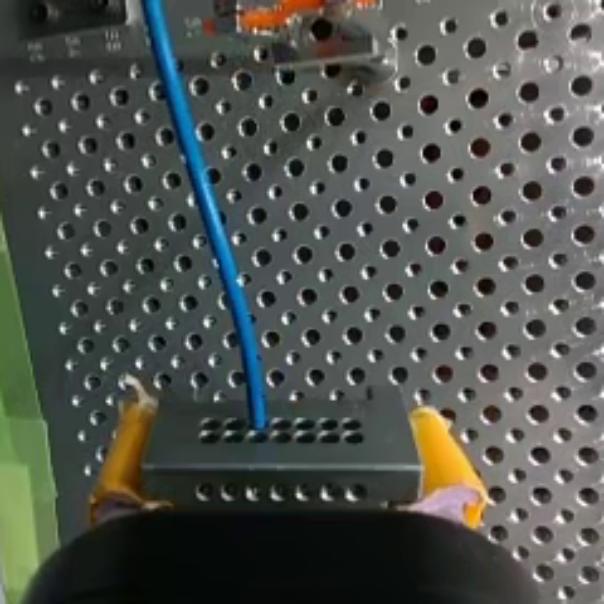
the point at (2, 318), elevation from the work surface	0.00 m.
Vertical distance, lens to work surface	0.34 m.
